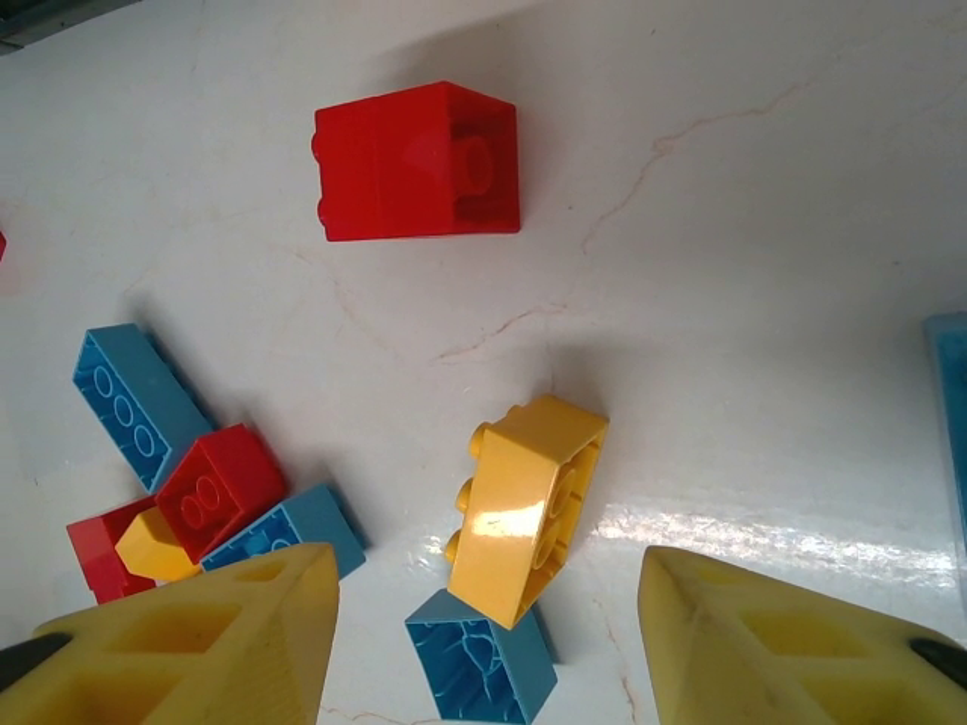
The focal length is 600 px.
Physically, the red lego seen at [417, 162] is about 4.8 centimetres in length.
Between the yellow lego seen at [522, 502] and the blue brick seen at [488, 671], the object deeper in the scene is the blue brick.
